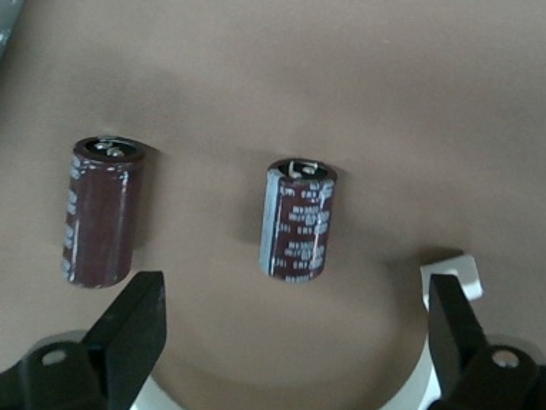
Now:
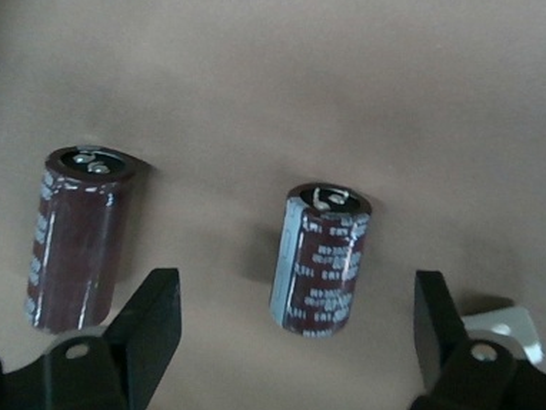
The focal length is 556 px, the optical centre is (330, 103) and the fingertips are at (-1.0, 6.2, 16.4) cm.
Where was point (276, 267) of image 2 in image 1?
[262, 226]
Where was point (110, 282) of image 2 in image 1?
[129, 244]
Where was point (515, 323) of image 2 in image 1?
[462, 268]
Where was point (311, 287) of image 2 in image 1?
[289, 240]
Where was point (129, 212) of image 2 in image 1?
[142, 186]
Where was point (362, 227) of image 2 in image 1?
[328, 191]
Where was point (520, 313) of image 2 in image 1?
[467, 260]
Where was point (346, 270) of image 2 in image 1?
[318, 226]
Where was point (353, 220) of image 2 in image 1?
[320, 185]
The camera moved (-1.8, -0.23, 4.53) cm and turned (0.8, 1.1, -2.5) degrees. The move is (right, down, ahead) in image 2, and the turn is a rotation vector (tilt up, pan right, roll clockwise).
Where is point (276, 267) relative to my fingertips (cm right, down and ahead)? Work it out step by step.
In image 1: (262, 226)
Lens distortion: small
Corrected for the turn = (262, 226) rotated by (-0.8, -1.1, 2.5) degrees = (245, 231)
Shift in y = 231 − 267 = -36 px
Pixels from centre = 231 − 103 = 128 px
Depth = (focal length × move down − pixels from centre × move ahead) / shift = (556 × (-0.23) − 128 × 4.53) / (-36) = (-127.88 − 579.84) / (-36) = -707.72 / (-36) = 19.7 cm
Right of the camera = (x − centre x) × depth / focal length = (276 − 330) × 19.7 / 556 = -1.9 cm
Down from the camera = (y − centre y) × depth / focal length = (267 − 103) × 19.7 / 556 = 5.8 cm
From the fingertips = (right, down, depth) − fingertips = (-1.9, 5.8, 19.7) − (-1.0, 6.2, 16.4) = (-0.9, -0.4, 3.3) cm
If I closed now, would that point be between the fingertips? no
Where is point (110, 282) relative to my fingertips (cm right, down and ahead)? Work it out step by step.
In image 1: (129, 244)
Lens distortion: small
Corrected for the turn = (129, 244) rotated by (-0.8, -1.1, 2.5) degrees = (110, 244)
Shift in y = 244 − 282 = -38 px
Pixels from centre = 244 − 103 = 141 px
Depth = (focal length × move down − pixels from centre × move ahead) / shift = (556 × (-0.23) − 141 × 4.53) / (-38) = (-127.88 − 638.73) / (-38) = -766.61 / (-38) = 20.2 cm
Right of the camera = (x − centre x) × depth / focal length = (110 − 330) × 20.2 / 556 = -8.0 cm
Down from the camera = (y − centre y) × depth / focal length = (282 − 103) × 20.2 / 556 = 6.5 cm
From the fingertips = (right, down, depth) − fingertips = (-8.0, 6.5, 20.2) − (-1.0, 6.2, 16.4) = (-7.0, 0.3, 3.8) cm
If I closed now, would that point be between the fingertips? no
